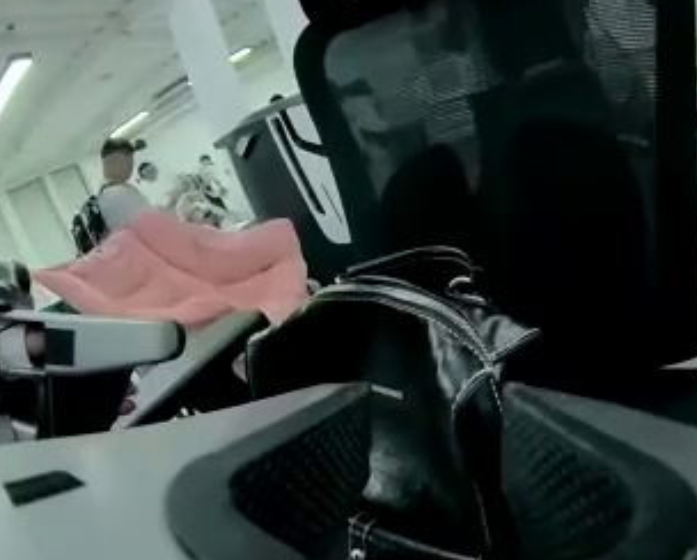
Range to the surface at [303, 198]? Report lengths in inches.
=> 70.3 inches
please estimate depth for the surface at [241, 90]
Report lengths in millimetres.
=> 2152 millimetres
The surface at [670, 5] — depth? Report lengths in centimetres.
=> 16.7 centimetres
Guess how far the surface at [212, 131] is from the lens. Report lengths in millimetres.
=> 2165 millimetres
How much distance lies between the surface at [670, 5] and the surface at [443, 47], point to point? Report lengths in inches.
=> 9.8 inches
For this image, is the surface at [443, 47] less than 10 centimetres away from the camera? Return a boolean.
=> false
